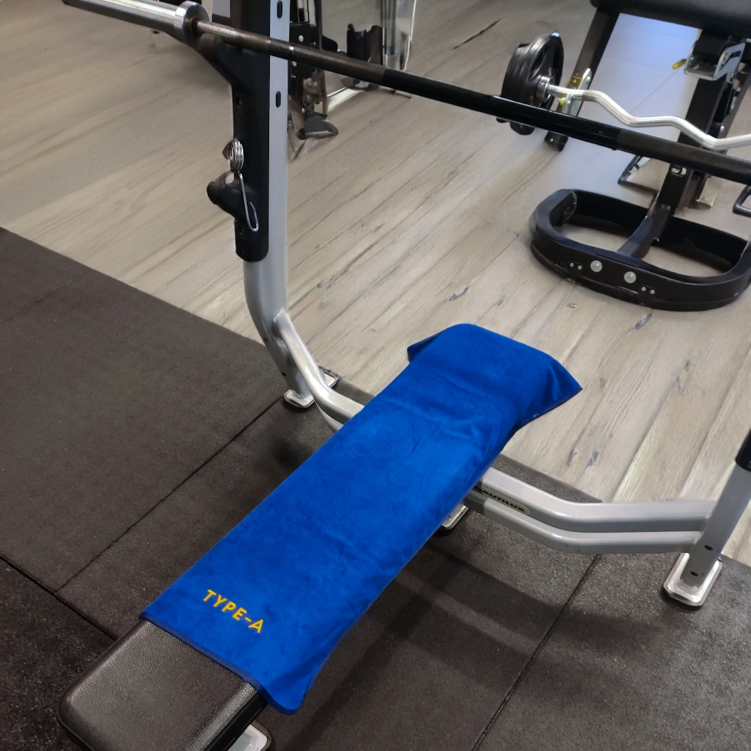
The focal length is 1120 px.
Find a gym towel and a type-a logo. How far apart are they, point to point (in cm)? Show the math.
Gym towel: pixel (358, 510), depth ≈ 230.6 cm
Type-a logo: pixel (232, 610), depth ≈ 212.5 cm
Gap in the image plane ≈ 28.9 cm
Depth gap = 230.6 - 212.5 = 18.1 cm
Distance = √(gap in the image plane² + depth gap²) = √(28.9² + 18.1²) = 34.1 cm
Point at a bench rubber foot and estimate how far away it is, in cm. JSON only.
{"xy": [687, 590], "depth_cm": 266.3}
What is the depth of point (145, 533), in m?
2.844
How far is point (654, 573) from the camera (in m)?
2.736
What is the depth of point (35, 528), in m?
2.856
